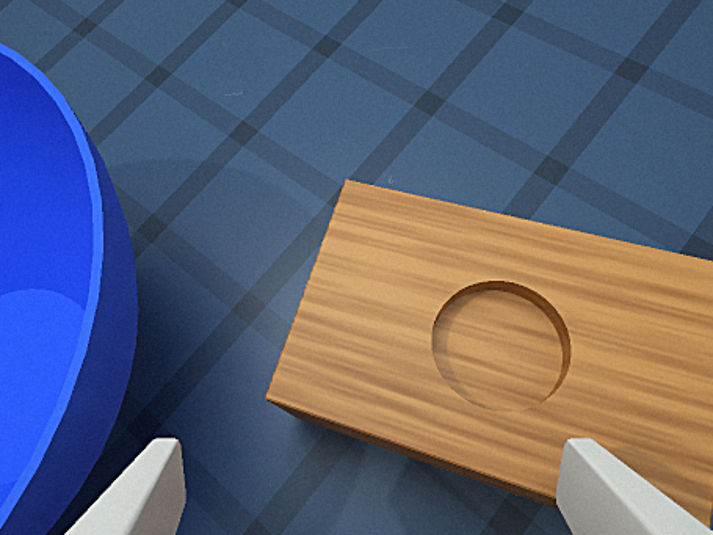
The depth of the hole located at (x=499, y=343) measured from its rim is 0.008m.
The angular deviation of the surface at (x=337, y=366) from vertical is 90°.
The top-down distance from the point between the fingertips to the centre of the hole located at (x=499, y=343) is 0.047m.
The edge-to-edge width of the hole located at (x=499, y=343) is 0.036m.
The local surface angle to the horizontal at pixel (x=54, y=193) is 57°.
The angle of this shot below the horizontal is 67°.
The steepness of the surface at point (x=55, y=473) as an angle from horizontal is 83°.
